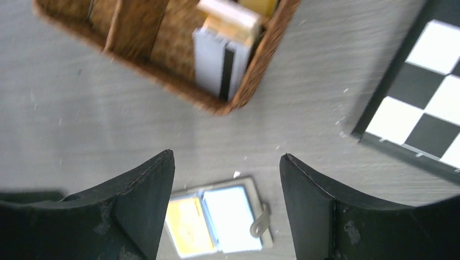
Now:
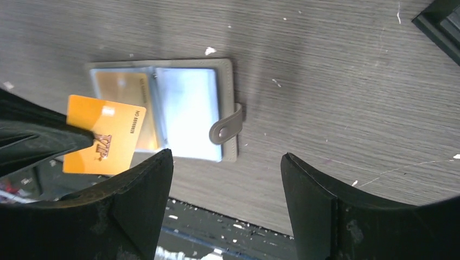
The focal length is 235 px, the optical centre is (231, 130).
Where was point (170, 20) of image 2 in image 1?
[208, 161]
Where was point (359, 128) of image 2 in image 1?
hidden
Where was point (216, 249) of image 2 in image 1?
out of view
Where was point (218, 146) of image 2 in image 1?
[258, 238]
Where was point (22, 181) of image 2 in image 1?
out of view
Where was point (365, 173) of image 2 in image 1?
hidden
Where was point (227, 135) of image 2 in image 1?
[261, 229]
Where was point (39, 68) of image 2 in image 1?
hidden
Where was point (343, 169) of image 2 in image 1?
hidden
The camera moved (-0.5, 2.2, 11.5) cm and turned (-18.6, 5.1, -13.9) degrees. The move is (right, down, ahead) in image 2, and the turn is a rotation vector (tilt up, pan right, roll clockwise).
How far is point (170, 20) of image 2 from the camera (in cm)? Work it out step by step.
Match in image 1: (208, 161)
Lens distortion: small
Without the rotation = (208, 161) rotated by (18.6, -5.1, 13.9) degrees = (189, 75)
Parallax in y = 75 - 20 = 55 px
Pixels from centre = 75 - 130 = -55 px
Depth = (focal length * move down - pixels from centre * move ahead) / parallax = (235 * 2.2 - (-55) * 11.5) / 55 = (517 - (-632.5)) / 55 = 1149.5 / 55 = 20.9 cm
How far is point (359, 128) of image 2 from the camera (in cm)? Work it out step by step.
Match in image 1: hidden, so can't triangulate
Depth by eye ≈ 20.2 cm
